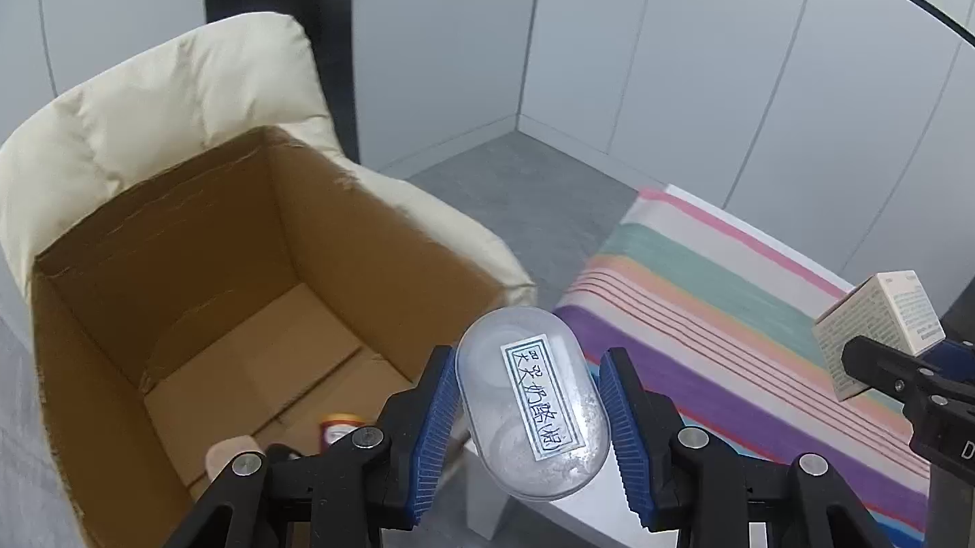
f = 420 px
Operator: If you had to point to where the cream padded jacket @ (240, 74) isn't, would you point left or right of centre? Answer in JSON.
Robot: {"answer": "right"}
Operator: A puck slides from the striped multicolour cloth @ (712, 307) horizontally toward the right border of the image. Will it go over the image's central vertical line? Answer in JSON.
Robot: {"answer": "no"}
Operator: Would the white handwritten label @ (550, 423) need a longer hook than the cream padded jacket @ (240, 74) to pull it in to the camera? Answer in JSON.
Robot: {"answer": "no"}
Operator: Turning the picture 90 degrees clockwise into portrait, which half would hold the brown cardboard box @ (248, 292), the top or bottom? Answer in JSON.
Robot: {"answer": "top"}
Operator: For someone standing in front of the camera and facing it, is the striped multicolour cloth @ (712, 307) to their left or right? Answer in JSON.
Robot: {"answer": "left"}
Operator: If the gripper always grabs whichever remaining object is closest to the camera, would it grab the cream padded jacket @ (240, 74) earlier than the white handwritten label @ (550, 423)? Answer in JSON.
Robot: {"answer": "no"}
